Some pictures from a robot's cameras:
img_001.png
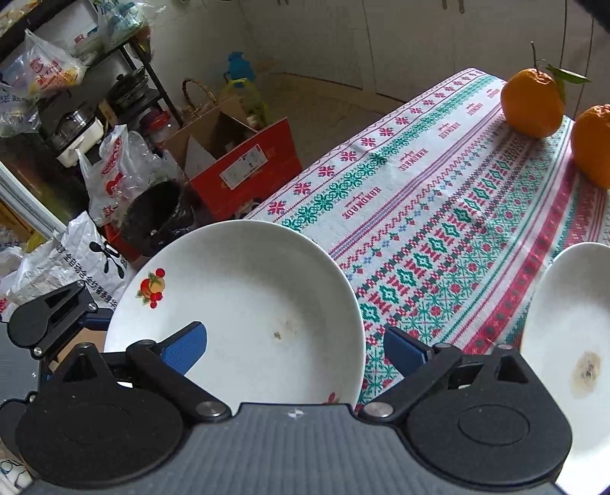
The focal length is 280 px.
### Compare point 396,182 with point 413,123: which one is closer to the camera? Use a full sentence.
Between point 413,123 and point 396,182, the nearer to the camera turns out to be point 396,182.

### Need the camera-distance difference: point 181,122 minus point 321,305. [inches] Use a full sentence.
With point 321,305 set to zero depth, point 181,122 sits at 36.8 inches.

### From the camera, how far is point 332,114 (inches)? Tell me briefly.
The distance from the camera to point 332,114 is 48.9 inches.

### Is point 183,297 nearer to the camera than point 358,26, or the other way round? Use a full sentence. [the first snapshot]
Comparing point 358,26 with point 183,297, the nearer to the camera is point 183,297.

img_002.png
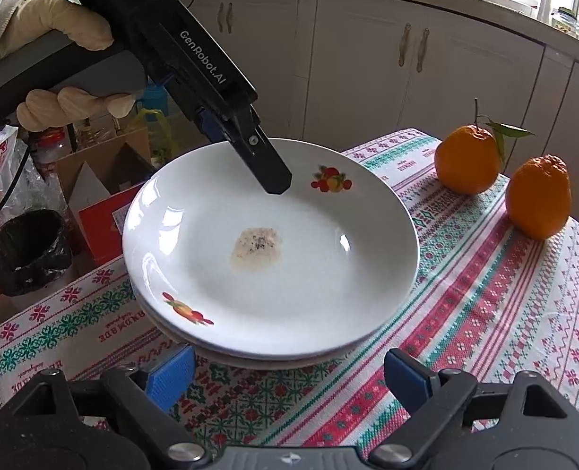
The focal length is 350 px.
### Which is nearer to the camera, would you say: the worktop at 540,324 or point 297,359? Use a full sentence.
Of the worktop at 540,324 and point 297,359, nearest the camera position is point 297,359.

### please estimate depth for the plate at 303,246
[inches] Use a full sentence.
Measured from the camera, the plate at 303,246 is 9.7 inches away.

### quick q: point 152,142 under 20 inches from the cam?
No.

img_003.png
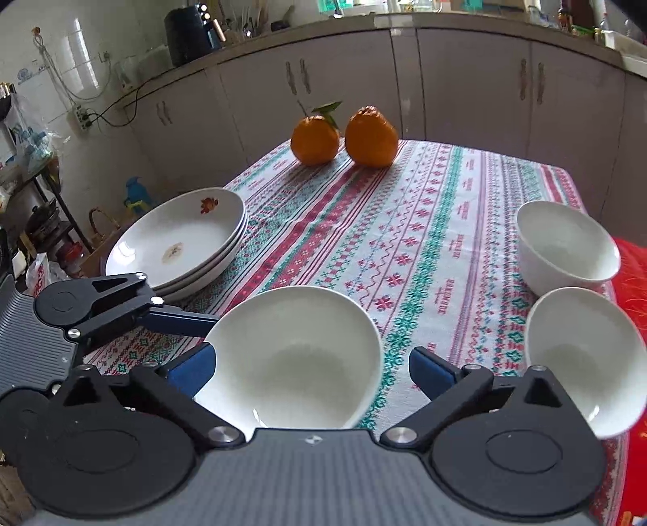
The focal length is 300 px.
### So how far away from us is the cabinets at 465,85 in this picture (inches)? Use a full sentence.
Looking through the camera, the cabinets at 465,85 are about 29.0 inches away.

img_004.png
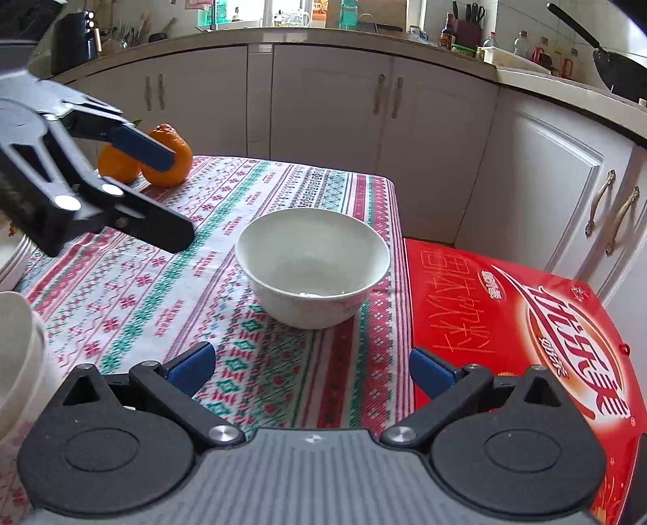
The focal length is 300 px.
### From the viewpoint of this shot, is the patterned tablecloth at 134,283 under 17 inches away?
Yes.

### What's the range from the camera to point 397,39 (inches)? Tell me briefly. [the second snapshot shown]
Point 397,39 appears at a camera distance of 36.3 inches.

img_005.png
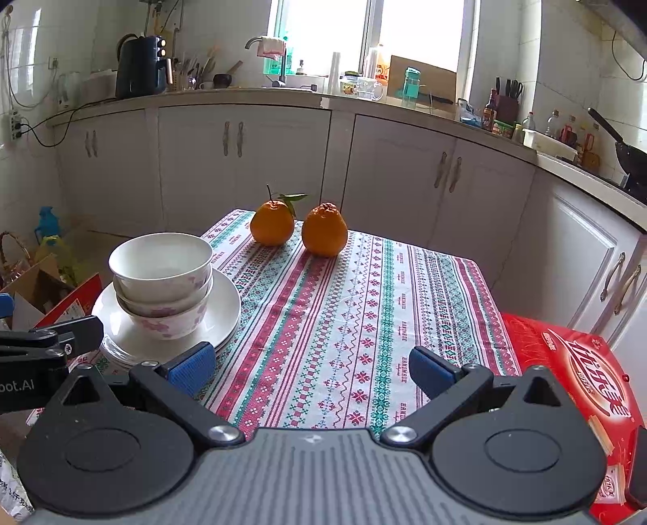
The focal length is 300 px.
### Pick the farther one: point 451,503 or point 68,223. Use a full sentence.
Between point 68,223 and point 451,503, the one that lies farther from the camera is point 68,223.

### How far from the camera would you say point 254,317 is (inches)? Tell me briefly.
The distance from the camera to point 254,317 is 15.2 inches.

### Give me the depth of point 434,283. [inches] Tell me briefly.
Looking through the camera, point 434,283 is about 20.1 inches away.

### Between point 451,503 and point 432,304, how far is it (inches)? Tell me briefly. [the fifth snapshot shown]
The distance of point 432,304 from point 451,503 is about 18.0 inches.

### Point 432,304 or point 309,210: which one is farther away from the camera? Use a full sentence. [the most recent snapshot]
Checking point 432,304 against point 309,210, the farther from the camera turns out to be point 309,210.

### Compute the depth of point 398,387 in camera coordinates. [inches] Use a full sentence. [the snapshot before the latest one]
Relative to the camera, point 398,387 sits at a depth of 7.5 inches.

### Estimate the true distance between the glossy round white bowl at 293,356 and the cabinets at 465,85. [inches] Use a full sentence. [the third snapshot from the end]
In the real scene, the glossy round white bowl at 293,356 and the cabinets at 465,85 are separated by 39.8 inches, point to point.

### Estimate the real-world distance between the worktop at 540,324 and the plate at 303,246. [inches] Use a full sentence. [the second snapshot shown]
The estimated distance from the plate at 303,246 to the worktop at 540,324 is 8.3 inches.

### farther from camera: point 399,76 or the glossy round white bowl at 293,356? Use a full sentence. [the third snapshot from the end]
Of point 399,76 and the glossy round white bowl at 293,356, the one sitting further away is point 399,76.

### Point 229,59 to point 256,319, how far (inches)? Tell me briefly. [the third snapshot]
The distance from point 229,59 to point 256,319 is 50.0 inches.

